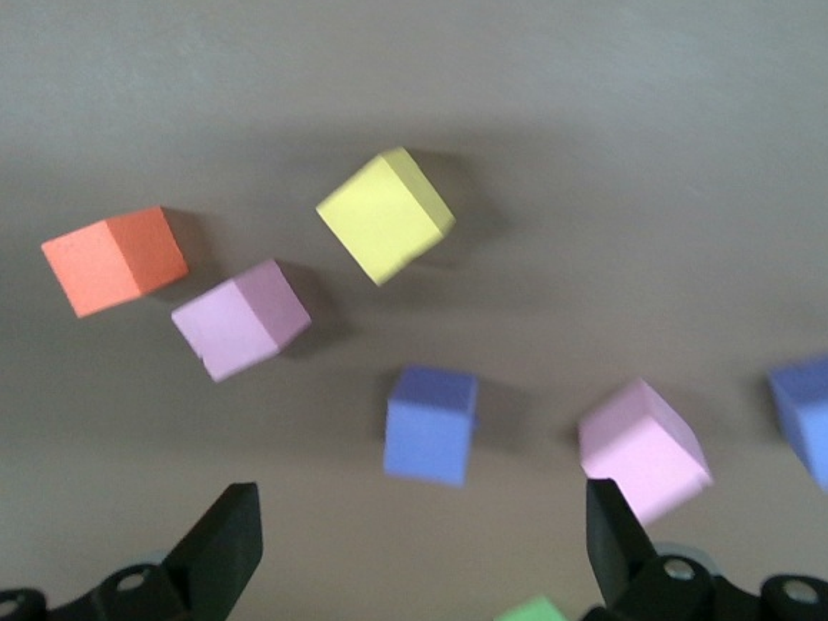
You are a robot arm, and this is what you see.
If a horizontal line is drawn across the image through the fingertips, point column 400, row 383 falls above it.
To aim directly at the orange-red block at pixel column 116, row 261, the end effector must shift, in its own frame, up.
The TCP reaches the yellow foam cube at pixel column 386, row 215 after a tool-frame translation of 0.034 metres left, 0.082 metres up and 0.198 metres forward.
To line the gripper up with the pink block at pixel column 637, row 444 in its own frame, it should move 0.132 metres right and 0.072 metres down.
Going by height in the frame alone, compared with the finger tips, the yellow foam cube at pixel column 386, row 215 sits higher.
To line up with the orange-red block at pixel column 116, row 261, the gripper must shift left.
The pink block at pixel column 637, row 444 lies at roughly 0.375 metres from the camera.
